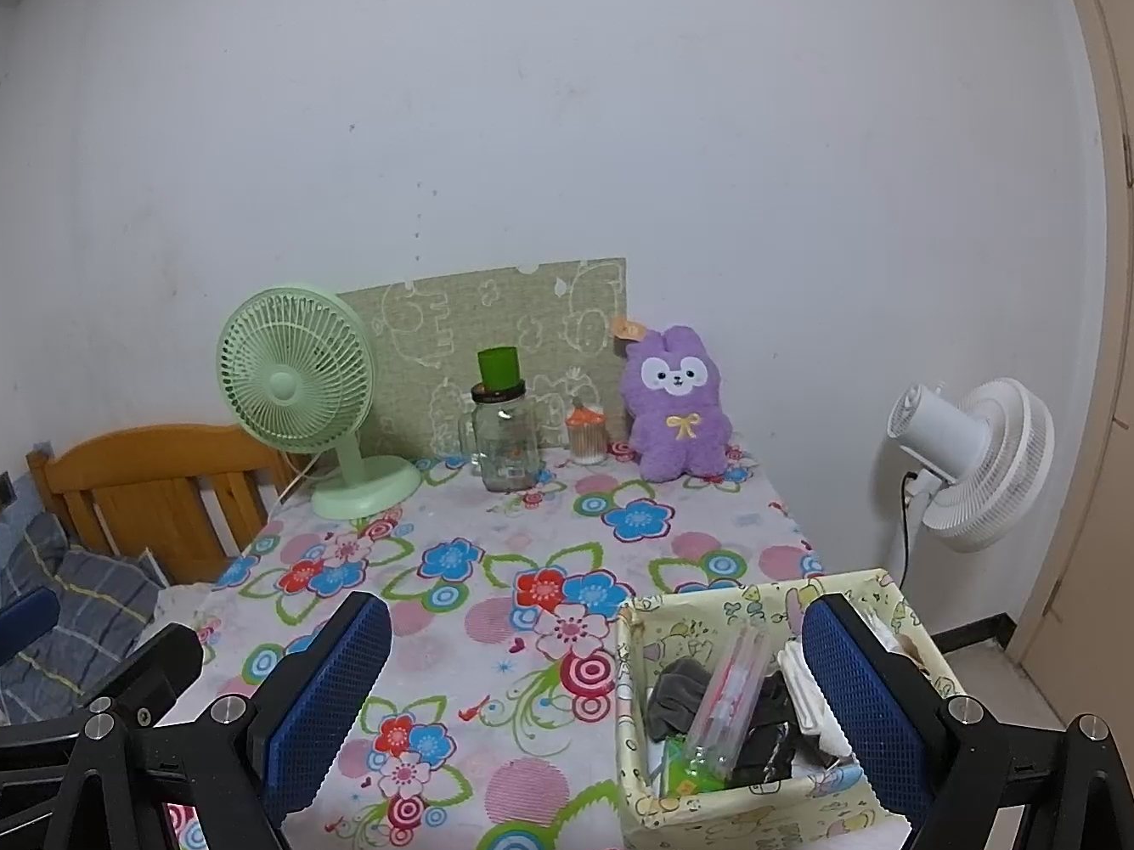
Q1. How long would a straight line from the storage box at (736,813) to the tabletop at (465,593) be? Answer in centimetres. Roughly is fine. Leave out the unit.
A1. 37

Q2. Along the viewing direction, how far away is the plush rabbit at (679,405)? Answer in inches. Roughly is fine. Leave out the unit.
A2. 27

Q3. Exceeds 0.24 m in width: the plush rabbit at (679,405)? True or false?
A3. False.

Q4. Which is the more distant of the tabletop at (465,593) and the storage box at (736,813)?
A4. tabletop

